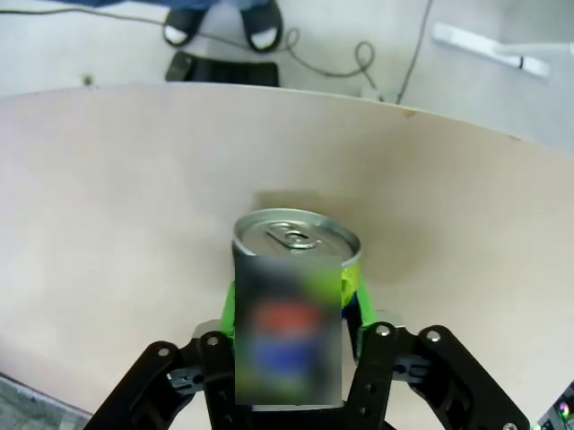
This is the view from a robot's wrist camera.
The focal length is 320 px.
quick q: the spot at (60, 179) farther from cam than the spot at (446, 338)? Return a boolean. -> True
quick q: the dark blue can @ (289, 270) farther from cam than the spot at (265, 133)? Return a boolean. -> False
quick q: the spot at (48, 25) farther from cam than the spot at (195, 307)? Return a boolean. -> True
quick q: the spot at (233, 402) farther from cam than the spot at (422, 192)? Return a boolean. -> False
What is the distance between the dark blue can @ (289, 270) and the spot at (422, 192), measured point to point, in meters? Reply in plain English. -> The real-world distance between the dark blue can @ (289, 270) and the spot at (422, 192) is approximately 0.075m.
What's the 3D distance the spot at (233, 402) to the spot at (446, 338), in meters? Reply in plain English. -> The spot at (233, 402) and the spot at (446, 338) are 0.072m apart.
